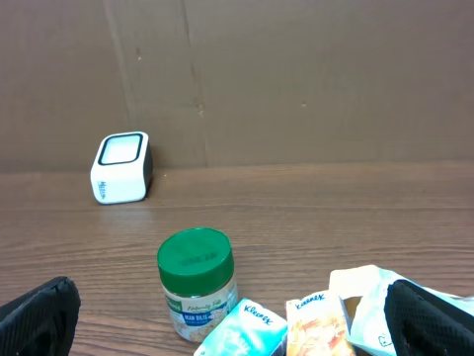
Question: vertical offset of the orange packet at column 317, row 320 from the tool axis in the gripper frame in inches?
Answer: 5.7 inches down.

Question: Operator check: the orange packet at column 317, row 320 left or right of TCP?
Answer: Right.

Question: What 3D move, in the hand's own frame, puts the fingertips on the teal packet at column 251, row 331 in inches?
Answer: 0.5 inches right, 6.0 inches down, 4.5 inches forward.

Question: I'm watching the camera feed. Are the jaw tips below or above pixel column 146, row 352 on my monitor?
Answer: Above.

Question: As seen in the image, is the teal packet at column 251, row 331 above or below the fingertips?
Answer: Below.

